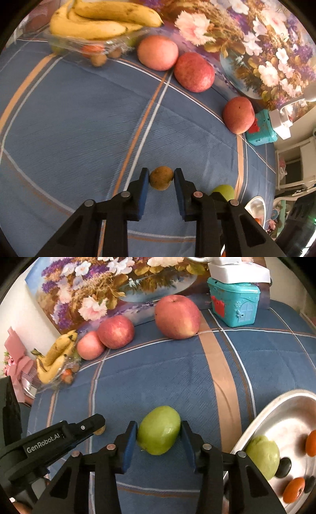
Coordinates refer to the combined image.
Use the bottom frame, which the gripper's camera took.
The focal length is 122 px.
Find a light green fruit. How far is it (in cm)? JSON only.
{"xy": [159, 431], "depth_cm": 9.9}
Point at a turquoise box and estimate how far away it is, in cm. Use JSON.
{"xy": [235, 304], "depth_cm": 11.6}
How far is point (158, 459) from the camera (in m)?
0.122
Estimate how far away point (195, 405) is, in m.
0.128
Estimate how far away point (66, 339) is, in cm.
19.0
